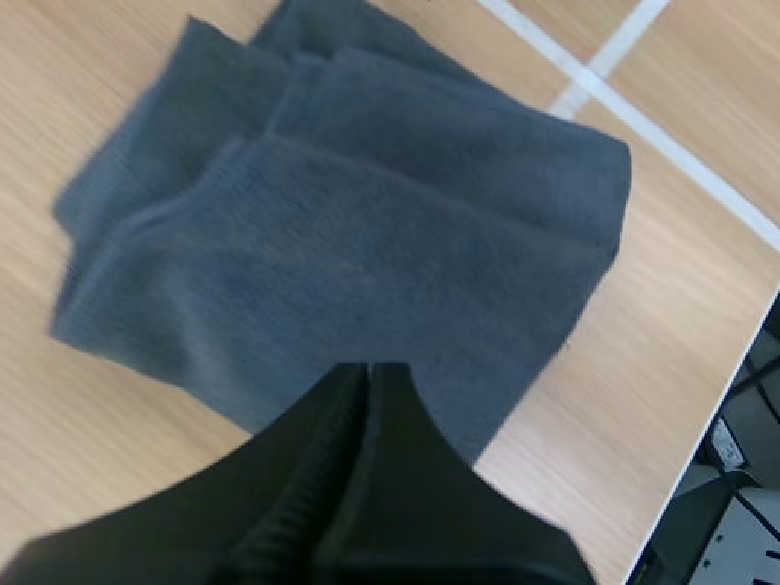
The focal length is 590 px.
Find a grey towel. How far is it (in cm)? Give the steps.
Pixel: (319, 195)
Edges: (124, 121), (551, 356)
Span in the image = sqrt((551 - 124)^2 + (356 - 121)^2) = 487 px
Physical span ≈ 22.3 cm
Depth = focal length * physical span / span in the image = 590 * 22.3 / 487 = 27.0 cm
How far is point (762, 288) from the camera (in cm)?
31.2
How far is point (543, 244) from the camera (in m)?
0.286
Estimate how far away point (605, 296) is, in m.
0.293
